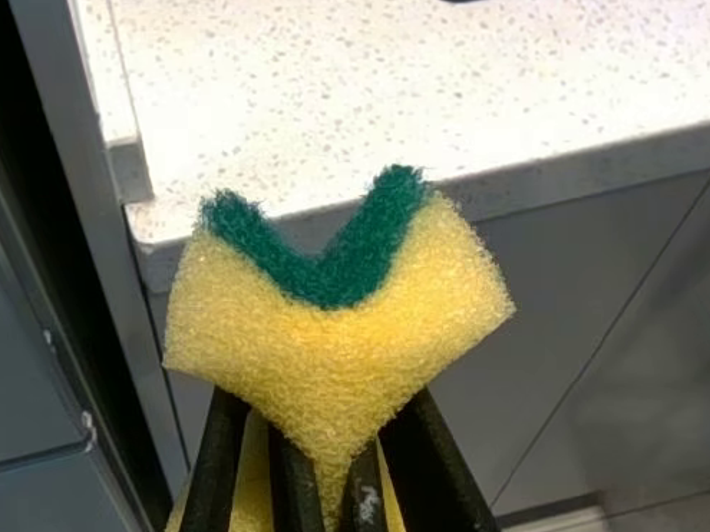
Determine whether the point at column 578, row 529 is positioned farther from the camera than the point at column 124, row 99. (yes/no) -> Yes.
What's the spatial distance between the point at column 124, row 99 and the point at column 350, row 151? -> Approx. 10.4 centimetres.
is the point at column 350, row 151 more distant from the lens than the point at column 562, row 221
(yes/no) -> No.
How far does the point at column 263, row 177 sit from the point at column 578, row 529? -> Approx. 82.3 centimetres.
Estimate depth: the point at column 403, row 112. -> Approx. 44.7 centimetres.
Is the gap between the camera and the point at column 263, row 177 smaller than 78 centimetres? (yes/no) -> Yes.
